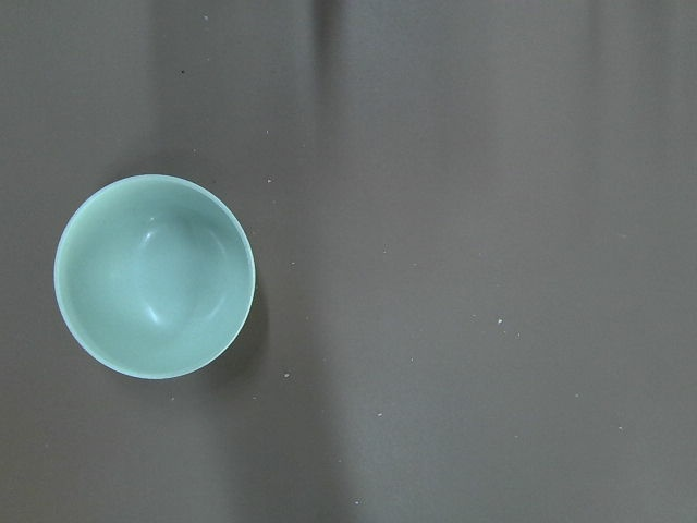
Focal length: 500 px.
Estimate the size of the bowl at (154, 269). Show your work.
Real size: about 13.4 cm
Opposite edges: (82, 204), (226, 348)
Size in pixels = sqrt((226 - 82)^2 + (348 - 204)^2) = 204 px
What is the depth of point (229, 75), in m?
0.379
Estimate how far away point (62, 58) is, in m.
0.384
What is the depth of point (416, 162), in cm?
37.5
